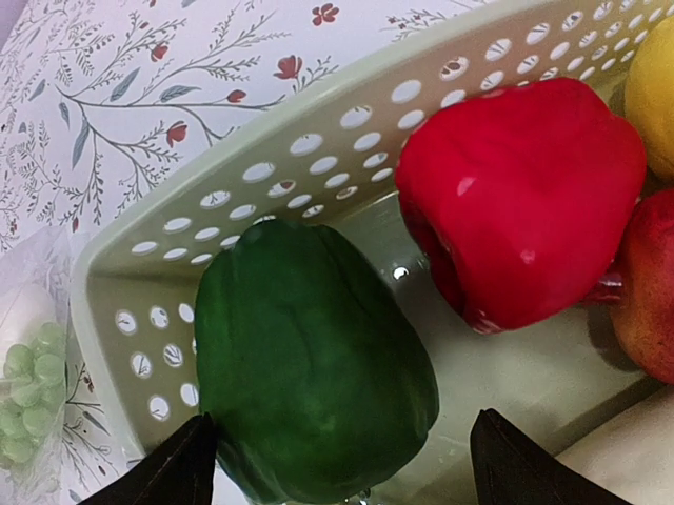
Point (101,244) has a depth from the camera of 8.8 centimetres.
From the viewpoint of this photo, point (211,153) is 8.2 centimetres away.
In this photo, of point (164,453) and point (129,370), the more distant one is point (129,370).
